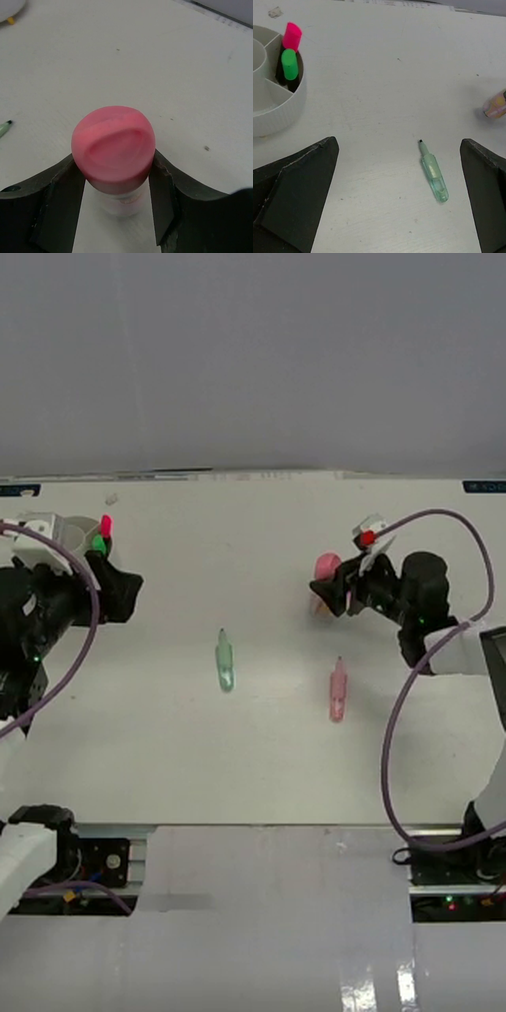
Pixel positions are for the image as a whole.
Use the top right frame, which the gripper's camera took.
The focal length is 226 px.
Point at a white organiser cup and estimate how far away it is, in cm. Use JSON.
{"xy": [267, 121], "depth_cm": 29.5}
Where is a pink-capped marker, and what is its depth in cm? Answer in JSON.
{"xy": [292, 35], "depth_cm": 29.5}
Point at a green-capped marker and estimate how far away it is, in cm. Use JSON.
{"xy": [288, 64], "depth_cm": 27.1}
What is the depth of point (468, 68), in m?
0.56
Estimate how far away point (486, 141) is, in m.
0.48
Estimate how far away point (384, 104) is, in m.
0.44
